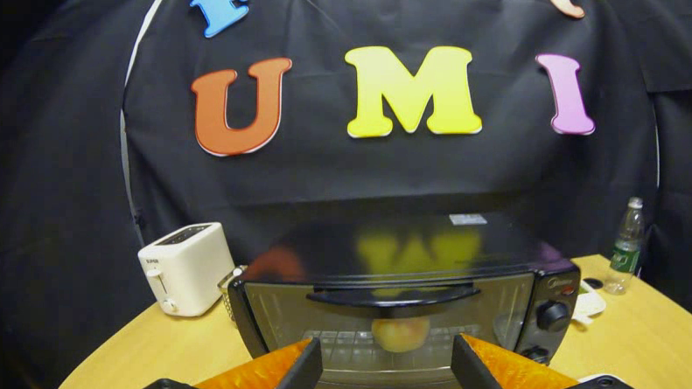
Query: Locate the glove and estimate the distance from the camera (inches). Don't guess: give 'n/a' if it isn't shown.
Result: n/a
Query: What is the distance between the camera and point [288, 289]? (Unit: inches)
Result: about 8.1 inches
